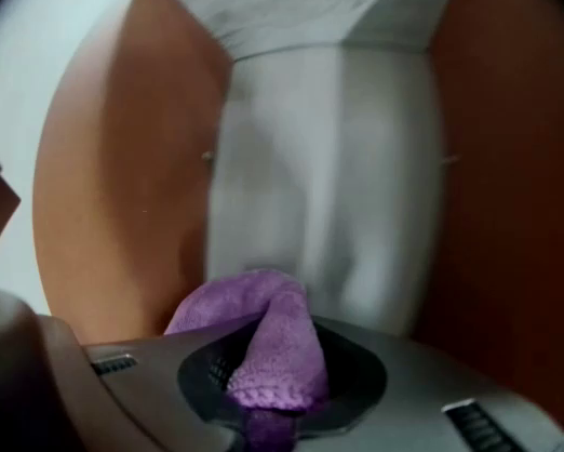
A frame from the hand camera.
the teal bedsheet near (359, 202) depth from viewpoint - Not in this picture.
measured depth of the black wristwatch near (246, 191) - Black wristwatch not found.
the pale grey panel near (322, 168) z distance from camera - 11.7 centimeters.
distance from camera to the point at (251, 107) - 13.1 centimeters.
